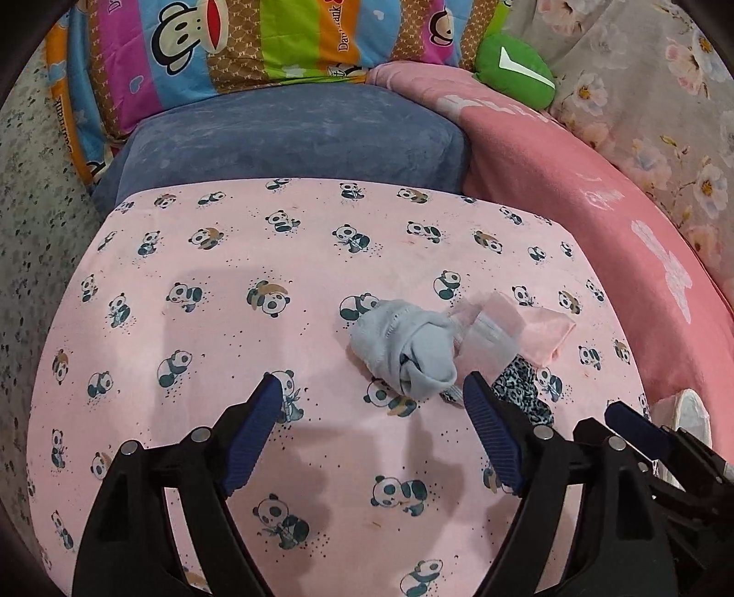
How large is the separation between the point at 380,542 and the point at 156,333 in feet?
0.702

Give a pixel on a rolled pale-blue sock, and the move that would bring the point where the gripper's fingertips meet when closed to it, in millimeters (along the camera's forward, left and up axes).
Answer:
[408, 349], offset (21, -20, 8)

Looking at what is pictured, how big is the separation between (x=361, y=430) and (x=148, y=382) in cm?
15.6

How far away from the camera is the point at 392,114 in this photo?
516 mm

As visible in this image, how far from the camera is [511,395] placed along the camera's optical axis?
16.8 cm

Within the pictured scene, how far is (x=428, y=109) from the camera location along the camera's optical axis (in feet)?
1.882

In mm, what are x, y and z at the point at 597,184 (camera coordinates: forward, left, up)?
(410, -464, 240)

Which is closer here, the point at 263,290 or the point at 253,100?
the point at 263,290

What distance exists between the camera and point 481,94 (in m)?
0.609

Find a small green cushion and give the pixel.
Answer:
[513,69]

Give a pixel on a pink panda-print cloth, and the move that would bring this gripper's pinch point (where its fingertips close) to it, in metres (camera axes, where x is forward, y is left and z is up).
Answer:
(229, 322), offset (0.057, 0.105, 0.019)

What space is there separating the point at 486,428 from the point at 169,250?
286mm

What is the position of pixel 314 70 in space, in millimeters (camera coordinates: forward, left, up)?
(573, 161, 631)

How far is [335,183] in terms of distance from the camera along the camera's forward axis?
0.300 metres

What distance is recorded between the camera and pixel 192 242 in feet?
0.739

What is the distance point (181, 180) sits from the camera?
11.63 inches

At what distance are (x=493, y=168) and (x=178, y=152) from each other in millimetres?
589

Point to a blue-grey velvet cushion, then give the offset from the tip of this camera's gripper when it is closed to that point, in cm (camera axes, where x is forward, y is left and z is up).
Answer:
(293, 133), offset (25.4, 12.9, 30.5)

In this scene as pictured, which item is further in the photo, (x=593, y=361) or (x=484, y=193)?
(x=484, y=193)

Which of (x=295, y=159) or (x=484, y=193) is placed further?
(x=484, y=193)

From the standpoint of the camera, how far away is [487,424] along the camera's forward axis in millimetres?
91
